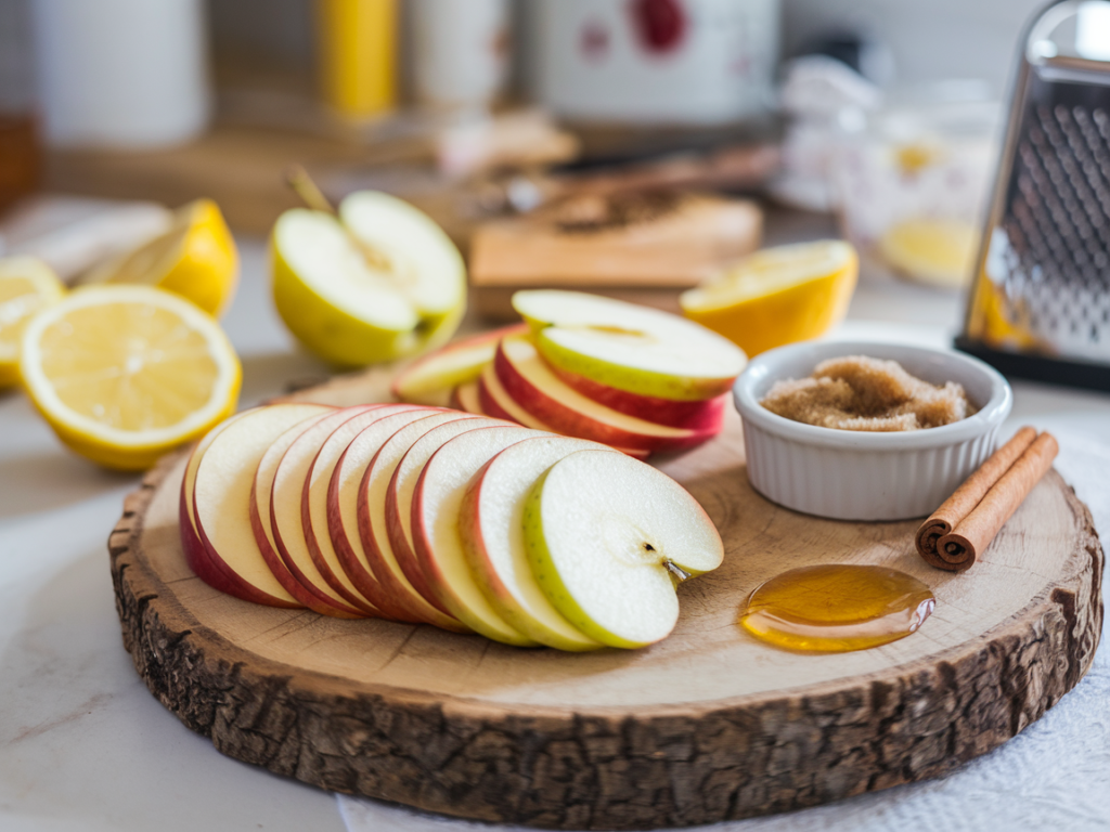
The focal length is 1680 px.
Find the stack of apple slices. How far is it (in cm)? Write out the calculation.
Position in the image: (442, 523)
Edge pixels: (184, 489), (718, 563)
Size in pixels = √((718 - 184)² + (563 - 489)²) = 539 px
Actual size ≈ 15.5 cm
Depth = focal length · actual size / size in pixels = 1680 · 15.5 / 539 = 48.3 cm
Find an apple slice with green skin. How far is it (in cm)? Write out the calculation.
Position in the image: (629, 345)
Edge pixels: (513, 306), (735, 376)
Size in pixels = √((735 - 513)² + (376 - 306)²) = 233 px
Actual size ≈ 8.0 cm
Depth = focal length · actual size / size in pixels = 1680 · 8.0 / 233 = 57.7 cm
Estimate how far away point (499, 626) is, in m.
0.465
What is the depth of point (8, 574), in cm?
56.5
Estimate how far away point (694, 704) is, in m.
0.441
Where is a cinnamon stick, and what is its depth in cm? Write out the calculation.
Position in the image: (969, 497)
Edge pixels: (920, 553), (1029, 427)
Size in pixels = √((1029 - 920)² + (553 - 427)²) = 167 px
Actual size ≈ 5.1 cm
Depth = focal length · actual size / size in pixels = 1680 · 5.1 / 167 = 51.3 cm
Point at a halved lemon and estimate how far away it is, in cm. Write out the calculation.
Position in the image: (129, 373)
Edge pixels: (20, 360), (237, 386)
Size in pixels = √((237 - 20)² + (386 - 360)²) = 219 px
Actual size ≈ 8.0 cm
Depth = focal length · actual size / size in pixels = 1680 · 8.0 / 219 = 61.4 cm
